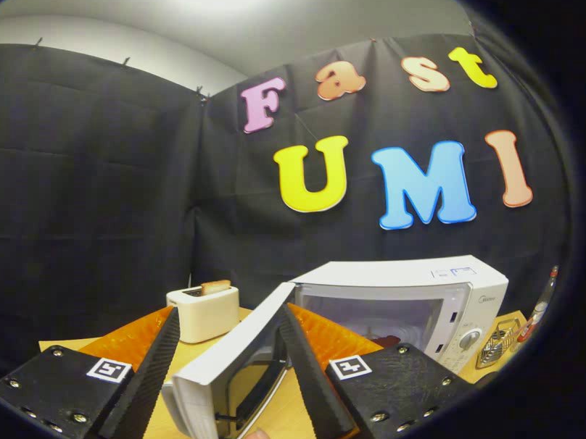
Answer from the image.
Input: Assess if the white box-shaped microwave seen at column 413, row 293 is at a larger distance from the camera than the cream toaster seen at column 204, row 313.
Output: no
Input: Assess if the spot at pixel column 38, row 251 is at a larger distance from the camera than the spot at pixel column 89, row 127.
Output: no
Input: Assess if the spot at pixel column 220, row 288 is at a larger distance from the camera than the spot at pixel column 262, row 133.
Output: no
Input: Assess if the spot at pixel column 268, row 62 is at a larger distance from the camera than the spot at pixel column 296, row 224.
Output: yes
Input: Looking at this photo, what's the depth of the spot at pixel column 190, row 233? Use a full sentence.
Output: The distance between the lens and the spot at pixel column 190, row 233 is 40 inches.
